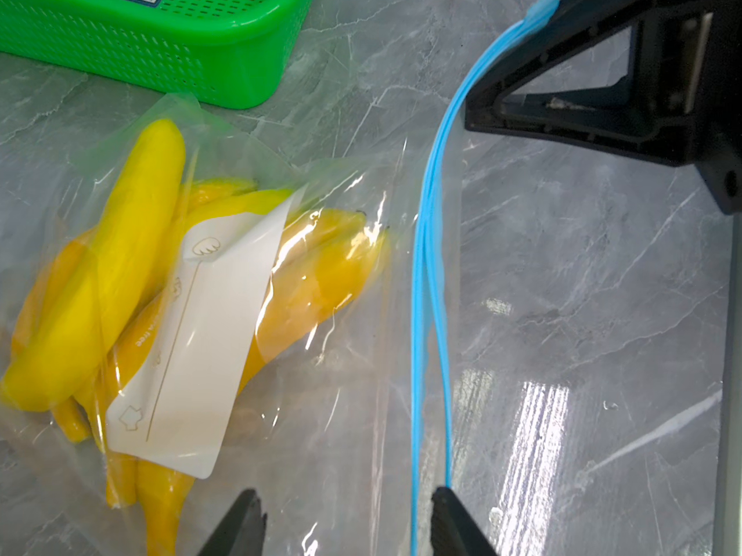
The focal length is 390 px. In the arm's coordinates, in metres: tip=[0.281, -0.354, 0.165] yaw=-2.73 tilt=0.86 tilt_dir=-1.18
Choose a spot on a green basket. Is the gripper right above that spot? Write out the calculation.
Green basket: at (49, 3)
Where the gripper would land: (344, 478)
Offset right in the picture: about -0.184 m
Offset up in the picture: about 0.257 m
Picture right, in the arm's axes = (cos(yaw), sin(yaw)) = (cos(-2.73), sin(-2.73)) = (-0.916, -0.400)
Picture up, in the arm's axes = (-sin(yaw), cos(yaw)) = (0.400, -0.916)
Move = offset right * picture right + offset up * picture up = -0.184 * (-0.916, -0.400) + 0.257 * (0.400, -0.916) = (0.271, -0.162) m
Goal = tip + move = (0.281, -0.354) + (0.271, -0.162) = (0.552, -0.516) m
Length of the move = sqrt(0.271^2 + (-0.162)^2) = 0.316 m
Lined up (within 0.02 m)? 0.316 >= 0.02, so no
